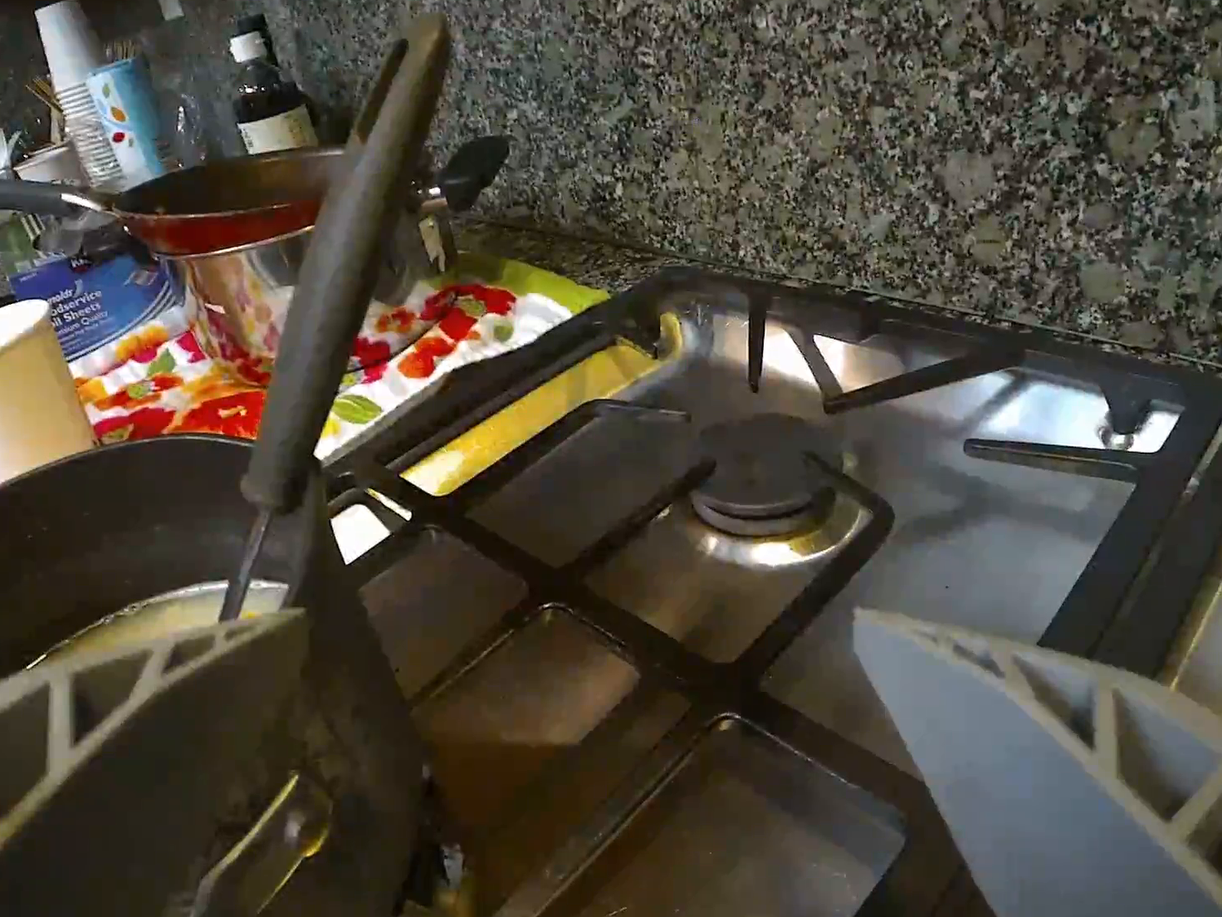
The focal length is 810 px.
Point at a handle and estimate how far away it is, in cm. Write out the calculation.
Position in the image: (346, 249)
Endpoints: (257, 506), (432, 13)
Size in pixels = √((432 − 257)² + (506 − 13)²) = 523 px
True size ≈ 12.3 cm
Depth = focal length × true size / size in pixels = 810 × 12.3 / 523 = 19.0 cm
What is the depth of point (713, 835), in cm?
21.7
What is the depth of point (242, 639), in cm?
9.1
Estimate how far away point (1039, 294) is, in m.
0.407
